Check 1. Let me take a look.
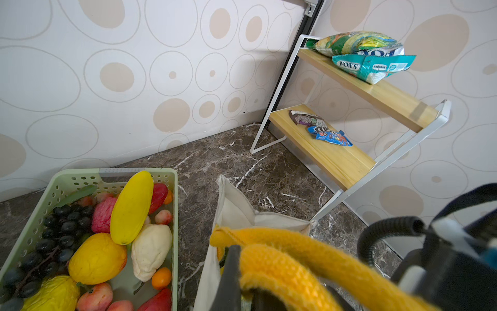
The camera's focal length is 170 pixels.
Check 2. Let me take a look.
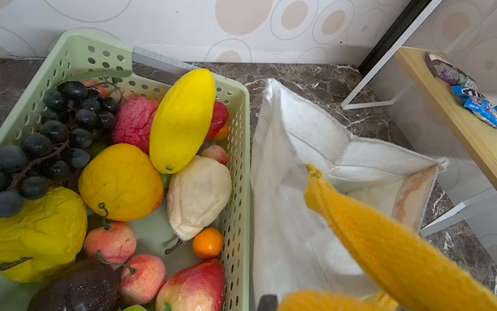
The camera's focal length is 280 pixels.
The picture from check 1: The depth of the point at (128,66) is 34.7 centimeters.
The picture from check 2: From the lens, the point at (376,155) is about 19.9 centimeters away.
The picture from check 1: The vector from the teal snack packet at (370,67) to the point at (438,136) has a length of 29.0 centimeters.
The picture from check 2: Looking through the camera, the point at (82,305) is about 23.3 centimeters away.
